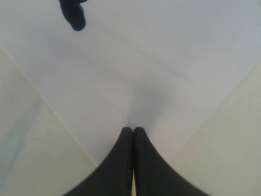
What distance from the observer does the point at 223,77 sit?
6.64 inches

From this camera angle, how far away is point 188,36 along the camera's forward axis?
16.3 cm

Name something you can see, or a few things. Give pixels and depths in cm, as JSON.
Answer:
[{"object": "paper", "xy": [143, 61], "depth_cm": 14.5}]

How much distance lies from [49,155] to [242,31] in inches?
7.37

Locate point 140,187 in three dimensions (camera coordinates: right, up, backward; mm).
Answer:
(3, -31, -64)

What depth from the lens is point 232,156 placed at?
159 mm

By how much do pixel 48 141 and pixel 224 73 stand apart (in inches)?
5.64

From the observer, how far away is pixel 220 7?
7.07 inches

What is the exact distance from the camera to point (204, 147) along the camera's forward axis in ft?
0.50

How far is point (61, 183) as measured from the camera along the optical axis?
0.11 meters

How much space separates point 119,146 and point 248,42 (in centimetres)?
16.1

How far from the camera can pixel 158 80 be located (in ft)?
0.48

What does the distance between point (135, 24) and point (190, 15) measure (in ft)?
0.17

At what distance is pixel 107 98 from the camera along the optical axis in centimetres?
13.1

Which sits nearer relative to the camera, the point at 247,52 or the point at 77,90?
the point at 77,90

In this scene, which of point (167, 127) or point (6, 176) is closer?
point (6, 176)

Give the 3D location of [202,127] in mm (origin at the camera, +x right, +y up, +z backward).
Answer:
(55, -29, -154)

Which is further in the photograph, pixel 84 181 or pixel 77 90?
pixel 77 90
